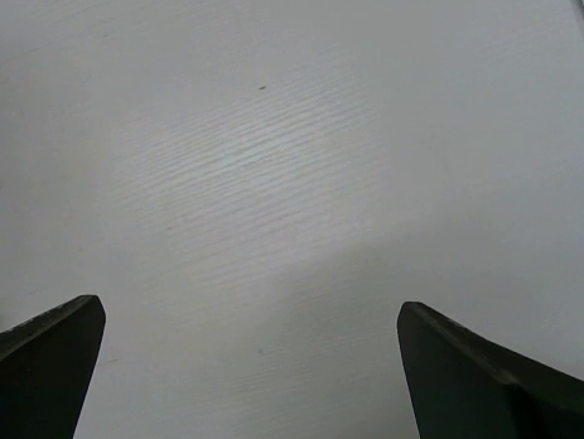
depth reading for the surface at (x=144, y=61): 34.1 centimetres
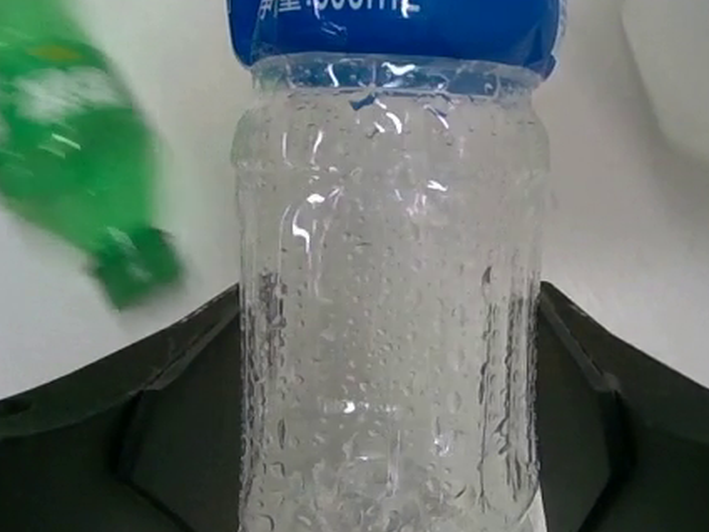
depth reading for the surface at (x=574, y=206): 28.9 centimetres
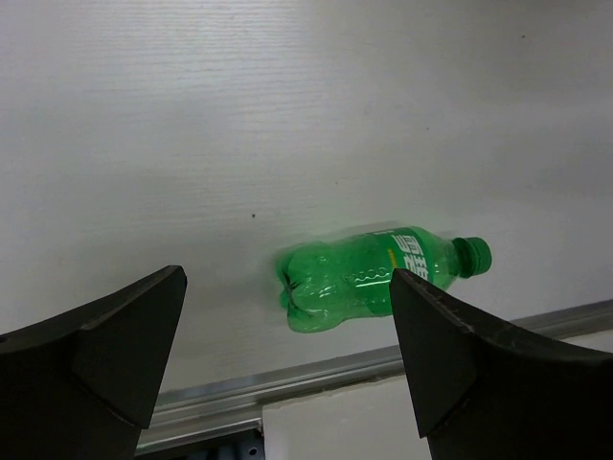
depth reading for the surface at (x=498, y=178): 31.5 centimetres
